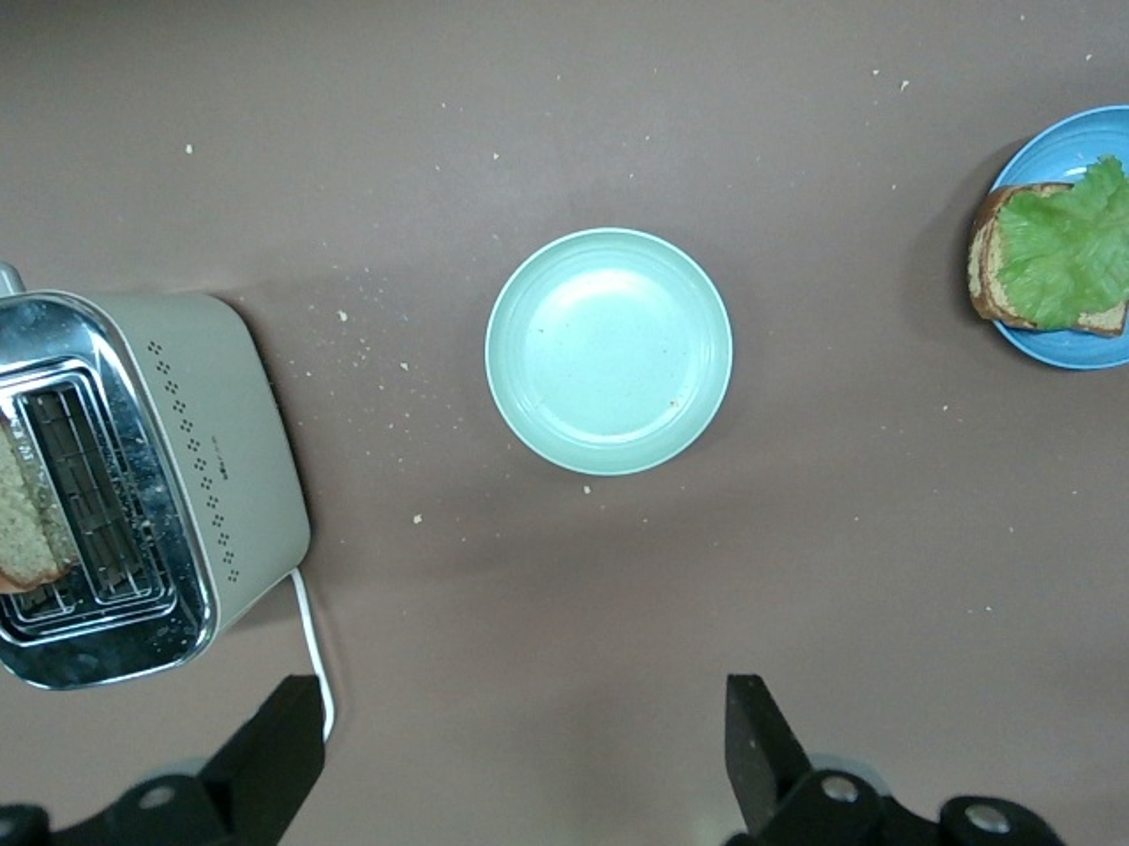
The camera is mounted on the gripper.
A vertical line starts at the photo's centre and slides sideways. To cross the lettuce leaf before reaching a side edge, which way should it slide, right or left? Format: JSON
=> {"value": "right"}
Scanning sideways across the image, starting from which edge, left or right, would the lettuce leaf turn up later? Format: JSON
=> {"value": "left"}
